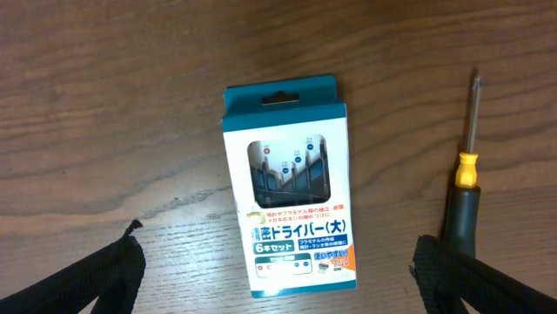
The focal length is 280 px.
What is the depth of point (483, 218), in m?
0.210
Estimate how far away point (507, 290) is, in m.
0.063
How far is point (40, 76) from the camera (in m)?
0.187
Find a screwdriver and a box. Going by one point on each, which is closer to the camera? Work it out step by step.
Screwdriver: pixel (463, 201), depth ≈ 19.1 cm
Box: pixel (285, 118), depth ≈ 17.1 cm
Depths: 17.1 < 19.1
Closer to the camera: box
